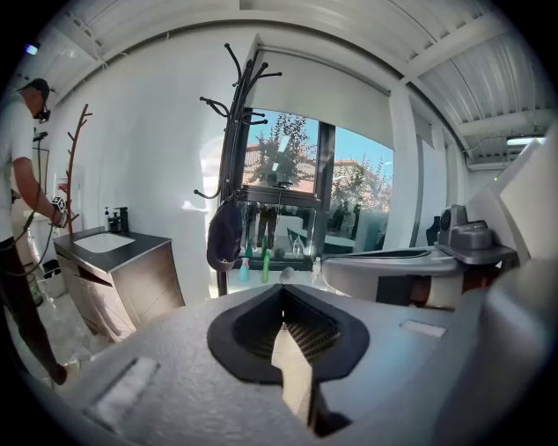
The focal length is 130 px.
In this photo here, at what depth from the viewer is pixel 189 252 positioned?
0.716m

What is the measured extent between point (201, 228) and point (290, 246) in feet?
2.527

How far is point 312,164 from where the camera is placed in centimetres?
107.1

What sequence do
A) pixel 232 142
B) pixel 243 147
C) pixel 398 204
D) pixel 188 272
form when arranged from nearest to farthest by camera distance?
pixel 232 142
pixel 188 272
pixel 243 147
pixel 398 204

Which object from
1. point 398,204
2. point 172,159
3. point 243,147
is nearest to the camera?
point 172,159

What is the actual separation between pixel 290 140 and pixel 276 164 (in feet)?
0.801

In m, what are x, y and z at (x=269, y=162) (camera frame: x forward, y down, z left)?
(1.017, -0.493, 0.075)

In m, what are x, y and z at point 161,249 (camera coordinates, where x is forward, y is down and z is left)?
(0.597, 0.149, 0.659)

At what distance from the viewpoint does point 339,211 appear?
1182 millimetres

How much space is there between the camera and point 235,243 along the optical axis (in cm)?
39.4

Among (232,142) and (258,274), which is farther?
(258,274)

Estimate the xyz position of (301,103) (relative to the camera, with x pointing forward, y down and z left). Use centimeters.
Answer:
(85.4, -97.7, -18.2)

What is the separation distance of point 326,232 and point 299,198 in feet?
1.408

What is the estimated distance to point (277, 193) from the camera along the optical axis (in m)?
1.041

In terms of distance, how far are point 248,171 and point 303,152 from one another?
1.600ft

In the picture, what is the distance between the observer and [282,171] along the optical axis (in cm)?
104.8

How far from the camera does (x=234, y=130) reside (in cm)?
43.7

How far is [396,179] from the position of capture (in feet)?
3.728

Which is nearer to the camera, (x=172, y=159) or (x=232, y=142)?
(x=232, y=142)

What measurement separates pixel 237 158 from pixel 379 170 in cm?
140.3

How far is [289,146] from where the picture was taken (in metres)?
1.019

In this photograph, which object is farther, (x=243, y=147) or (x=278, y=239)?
(x=278, y=239)

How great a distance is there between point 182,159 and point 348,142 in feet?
4.384
